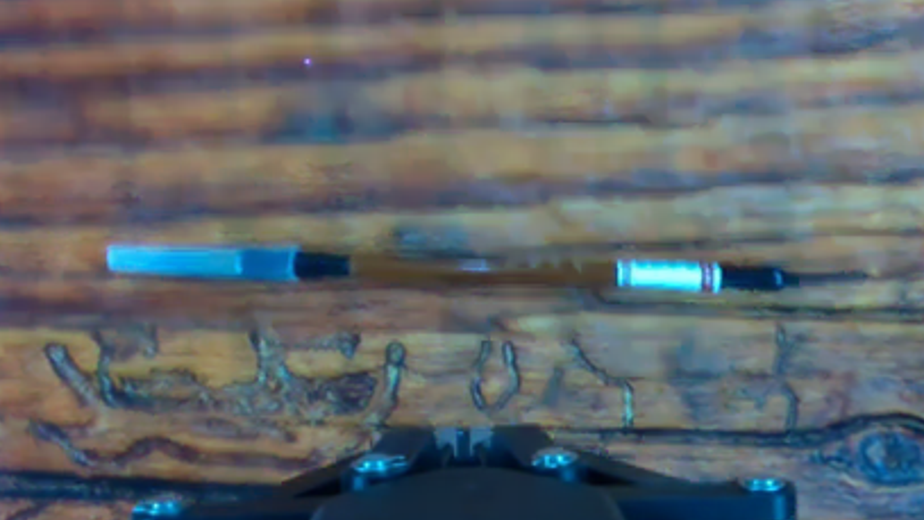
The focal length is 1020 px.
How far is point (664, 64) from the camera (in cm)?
37.3
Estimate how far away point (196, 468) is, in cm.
38.2
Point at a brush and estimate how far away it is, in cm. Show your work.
Pixel: (153, 260)
Endpoints: (107, 258), (799, 279)
Apparent span = √((799 − 107)² + (279 − 258)²) = 692 px
Actual span ≈ 25.5 cm
Distance = focal length × actual span / apparent span = 1020 × 25.5 / 692 = 37.6 cm
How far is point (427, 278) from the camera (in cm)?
37.7
